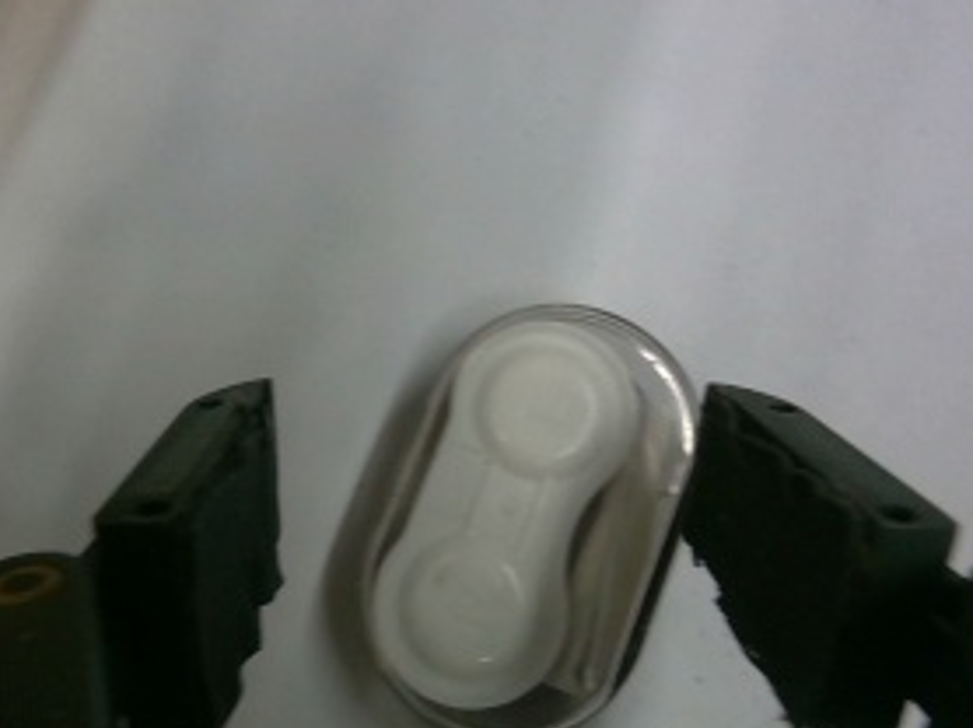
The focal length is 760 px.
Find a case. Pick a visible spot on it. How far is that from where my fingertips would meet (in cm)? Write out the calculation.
Where the fingertips would meet: at (481, 464), depth ≈ 11.4 cm
Case: at (530, 519), depth ≈ 10.6 cm
Ahead = object depth - fingertip depth = 10.6 - 11.4 = -0.8 cm
Right of the fingertips ≈ 0.6 cm
Down from the fingertips ≈ 0.7 cm
Distance = √(ahead² + right² + down²) = √((-0.8)² + 0.6² + 0.7²) = 1.2 cm
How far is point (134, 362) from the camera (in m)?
0.128
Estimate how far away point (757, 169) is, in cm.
13.4
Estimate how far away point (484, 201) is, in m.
0.133
